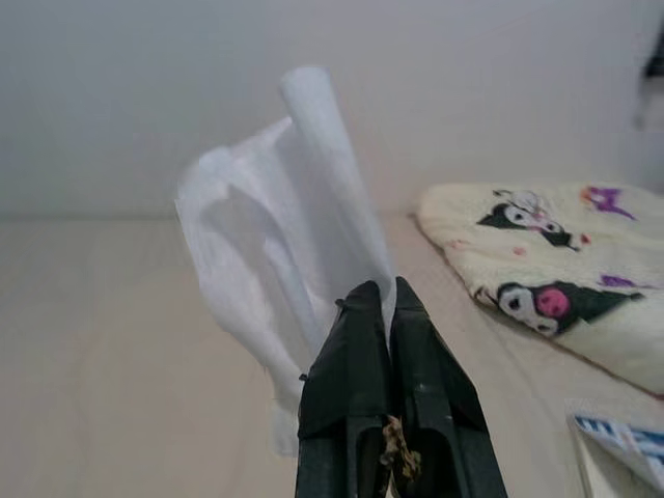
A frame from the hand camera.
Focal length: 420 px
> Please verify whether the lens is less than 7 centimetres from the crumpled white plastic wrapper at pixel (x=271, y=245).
No
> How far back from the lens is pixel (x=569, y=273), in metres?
0.732 metres
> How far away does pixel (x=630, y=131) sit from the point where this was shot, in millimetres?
1021 millimetres
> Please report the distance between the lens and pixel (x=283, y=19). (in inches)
34.3 inches
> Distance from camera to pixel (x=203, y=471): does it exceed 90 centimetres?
No
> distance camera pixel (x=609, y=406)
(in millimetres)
553 millimetres
